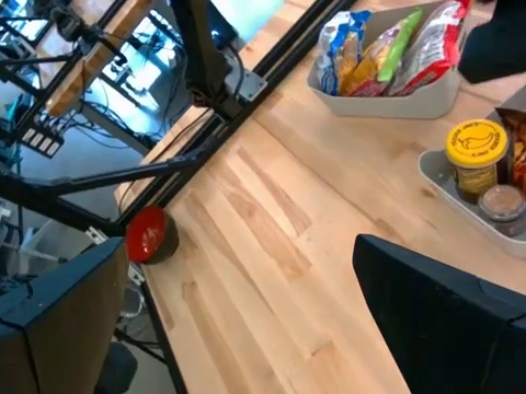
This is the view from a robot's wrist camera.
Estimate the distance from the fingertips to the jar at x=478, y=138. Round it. 34 cm
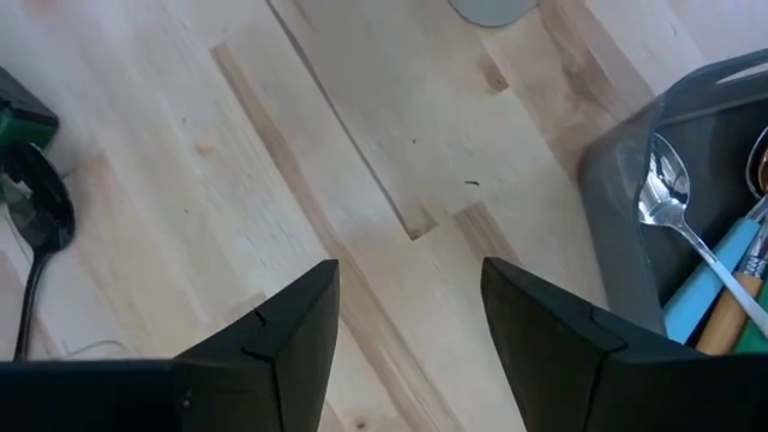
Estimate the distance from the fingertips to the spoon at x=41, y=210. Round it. 23 cm
